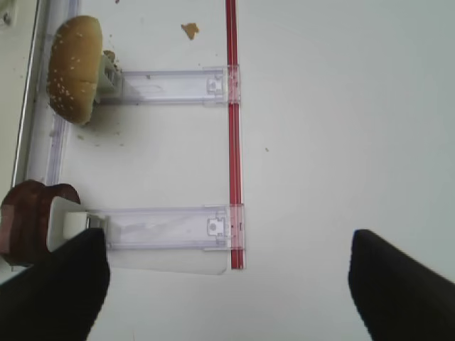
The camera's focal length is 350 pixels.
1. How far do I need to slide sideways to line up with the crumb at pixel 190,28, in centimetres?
3.8 cm to the left
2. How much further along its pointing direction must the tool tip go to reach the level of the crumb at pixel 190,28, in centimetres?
About 28.0 cm
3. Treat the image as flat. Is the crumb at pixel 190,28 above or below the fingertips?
Above
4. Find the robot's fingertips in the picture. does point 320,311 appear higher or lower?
Lower
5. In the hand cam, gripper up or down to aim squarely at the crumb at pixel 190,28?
Up
